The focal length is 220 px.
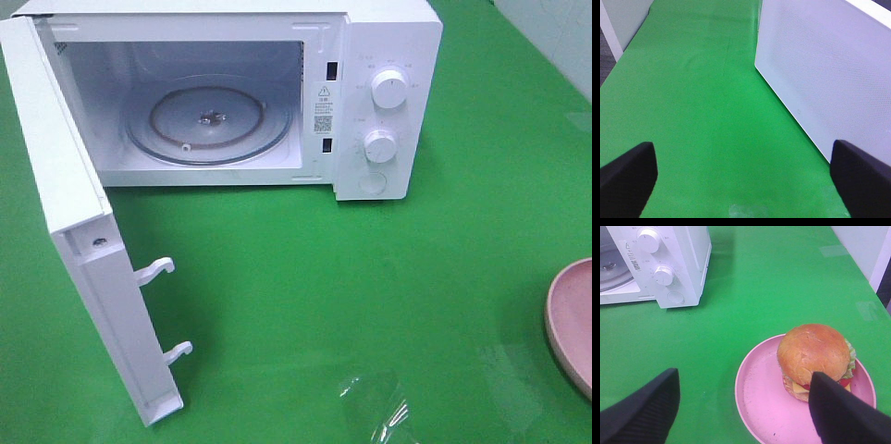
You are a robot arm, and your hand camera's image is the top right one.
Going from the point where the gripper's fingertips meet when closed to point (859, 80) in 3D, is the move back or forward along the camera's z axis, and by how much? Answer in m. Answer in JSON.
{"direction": "forward", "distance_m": 0.148}

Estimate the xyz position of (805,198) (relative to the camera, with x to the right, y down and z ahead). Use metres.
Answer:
(0.091, 0.148, 0.338)

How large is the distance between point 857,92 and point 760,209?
209 mm

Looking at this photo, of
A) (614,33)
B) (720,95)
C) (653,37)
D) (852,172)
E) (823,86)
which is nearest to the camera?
(852,172)

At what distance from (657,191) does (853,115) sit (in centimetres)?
30.0

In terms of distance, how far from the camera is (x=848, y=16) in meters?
0.26

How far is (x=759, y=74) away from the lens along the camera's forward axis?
19.90 inches

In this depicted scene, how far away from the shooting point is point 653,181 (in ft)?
0.38

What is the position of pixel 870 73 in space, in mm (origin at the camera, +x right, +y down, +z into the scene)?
(141, -28, 254)

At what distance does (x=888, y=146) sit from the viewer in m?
0.26

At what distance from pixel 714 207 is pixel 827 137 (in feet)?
0.66

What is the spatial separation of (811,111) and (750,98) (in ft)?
0.44

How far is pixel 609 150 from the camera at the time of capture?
1.235 ft

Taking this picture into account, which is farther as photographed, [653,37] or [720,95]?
[653,37]

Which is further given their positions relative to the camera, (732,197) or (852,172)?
(732,197)

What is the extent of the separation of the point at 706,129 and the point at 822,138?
20.0cm

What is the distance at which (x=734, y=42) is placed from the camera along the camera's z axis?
57.9cm

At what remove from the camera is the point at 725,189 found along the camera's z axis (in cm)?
34.2

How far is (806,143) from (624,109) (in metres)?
0.34

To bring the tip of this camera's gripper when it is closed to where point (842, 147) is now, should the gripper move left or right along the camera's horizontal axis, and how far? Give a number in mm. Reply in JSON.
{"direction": "right", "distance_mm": 47}

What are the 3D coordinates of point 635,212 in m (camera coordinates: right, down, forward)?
(-0.048, 0.049, 0.099)

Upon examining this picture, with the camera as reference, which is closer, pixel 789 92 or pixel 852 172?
pixel 852 172

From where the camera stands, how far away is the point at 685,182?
1.139 feet

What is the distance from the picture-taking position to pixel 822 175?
360 mm

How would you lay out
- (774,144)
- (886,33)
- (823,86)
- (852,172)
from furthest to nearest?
1. (774,144)
2. (823,86)
3. (886,33)
4. (852,172)

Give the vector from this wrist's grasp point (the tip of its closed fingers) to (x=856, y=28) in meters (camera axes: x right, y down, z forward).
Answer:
(0.124, -0.110, 0.131)

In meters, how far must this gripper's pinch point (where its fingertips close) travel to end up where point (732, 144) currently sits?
0.28
